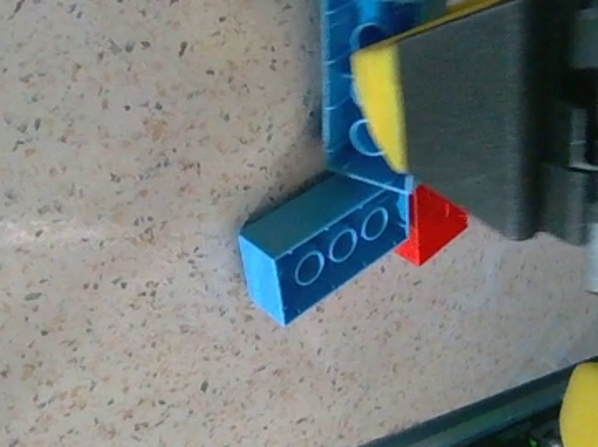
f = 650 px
(1) Tell me the sideways offset of the red lego brick at (436, 219) relative to the end effector. Use cm. Round it. Tell me briefly.
Solution: Something like 8 cm to the right.
(2) Estimate the left/right move needed to align the gripper with the blue lego brick at (307, 247). Use cm. Round it. Tell me briefly.
Solution: 2 cm to the right.
(3) how far forward along the approach axis is the red lego brick at (436, 219) relative to the finger tips
Use cm. Round it. Tell me briefly.
Solution: 15 cm.
(4) How much reach is still needed along the approach axis to get level with the blue lego brick at (307, 247) (cm)? Round it. Answer in a sentence.
Solution: The blue lego brick at (307, 247) is 11 cm ahead.
